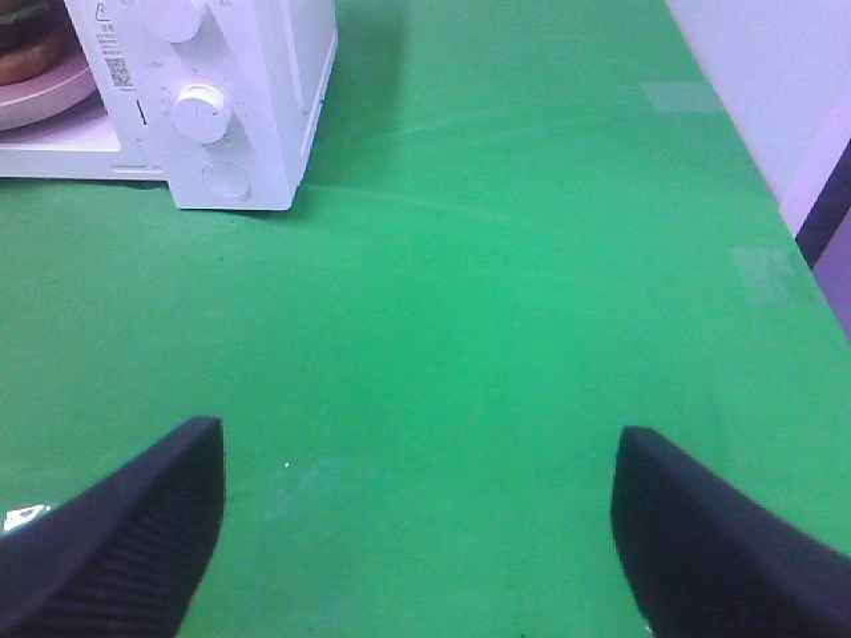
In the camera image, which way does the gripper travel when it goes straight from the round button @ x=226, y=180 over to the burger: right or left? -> left
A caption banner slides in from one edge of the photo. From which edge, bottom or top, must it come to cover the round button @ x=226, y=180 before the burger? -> bottom
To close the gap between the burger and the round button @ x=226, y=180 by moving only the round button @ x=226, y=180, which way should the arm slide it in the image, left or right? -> left
